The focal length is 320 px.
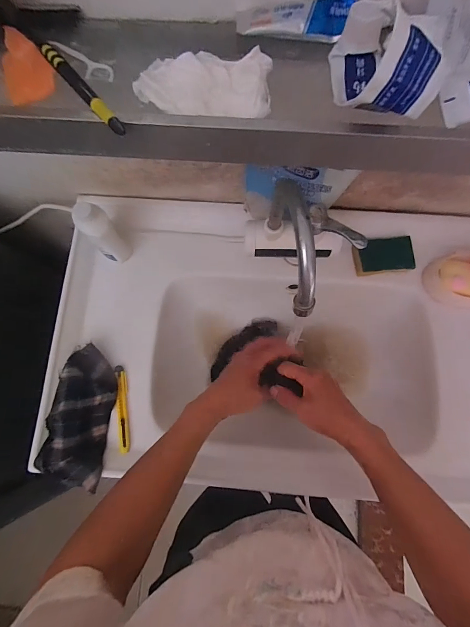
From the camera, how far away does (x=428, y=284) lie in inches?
21.81

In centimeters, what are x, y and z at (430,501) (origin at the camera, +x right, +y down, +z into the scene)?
(20.2, 19.5, 33.0)

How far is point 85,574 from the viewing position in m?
0.274

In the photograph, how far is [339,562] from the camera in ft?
1.074

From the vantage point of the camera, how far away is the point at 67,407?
500 millimetres

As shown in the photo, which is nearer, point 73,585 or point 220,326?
point 73,585

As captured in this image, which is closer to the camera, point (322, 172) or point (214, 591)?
point (214, 591)

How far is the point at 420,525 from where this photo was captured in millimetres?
319

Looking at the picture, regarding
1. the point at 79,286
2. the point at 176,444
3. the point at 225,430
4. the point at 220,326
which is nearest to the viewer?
the point at 176,444

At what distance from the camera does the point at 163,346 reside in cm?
57.1

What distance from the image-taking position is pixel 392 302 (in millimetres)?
589

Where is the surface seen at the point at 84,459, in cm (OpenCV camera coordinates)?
(-22.6, 22.1, 48.1)

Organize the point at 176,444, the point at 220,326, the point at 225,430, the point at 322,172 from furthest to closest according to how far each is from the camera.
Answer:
the point at 220,326
the point at 225,430
the point at 322,172
the point at 176,444

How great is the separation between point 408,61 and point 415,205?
39.1 cm

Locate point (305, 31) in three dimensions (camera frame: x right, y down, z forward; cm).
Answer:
(5.9, -23.8, 26.8)

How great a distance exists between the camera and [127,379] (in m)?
0.536

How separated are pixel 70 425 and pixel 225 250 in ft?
1.313

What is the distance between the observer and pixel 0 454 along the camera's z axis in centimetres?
59.9

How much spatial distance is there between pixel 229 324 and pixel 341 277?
24.0cm

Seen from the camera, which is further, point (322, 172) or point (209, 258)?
point (209, 258)

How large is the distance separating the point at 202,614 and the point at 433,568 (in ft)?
0.731

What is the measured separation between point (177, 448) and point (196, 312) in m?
0.293

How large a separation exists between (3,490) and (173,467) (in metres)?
0.477
